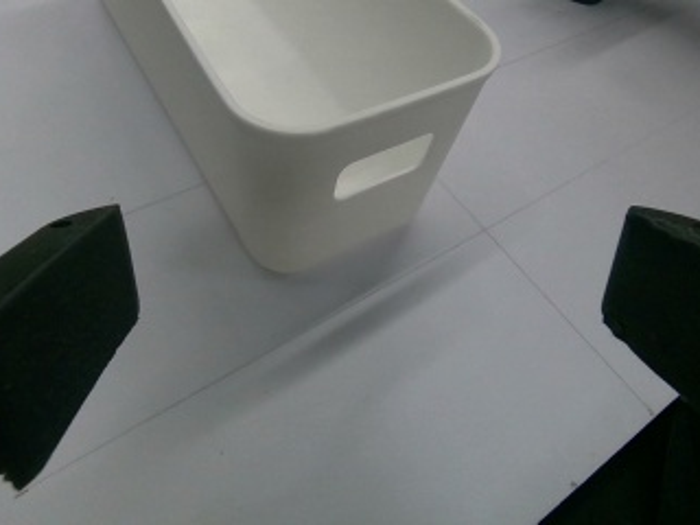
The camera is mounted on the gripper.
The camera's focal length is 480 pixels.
### Which one's nearer, the point at (x=670, y=47) or the point at (x=259, y=329)? Answer in JSON.
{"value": "point at (x=259, y=329)"}

### Looking at this photo, is the point at (x=285, y=495) or the point at (x=112, y=143) farther from where the picture was taken? Answer in JSON.
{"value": "point at (x=112, y=143)"}

### Say how far the point at (x=285, y=495) is from the white bin at (x=335, y=165). (in inches) Round it. Answer in JSON.
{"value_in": 5}

### In this picture, how far from the camera is the point at (x=674, y=504) in inches? Round it. Answer in JSON.
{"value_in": 7}

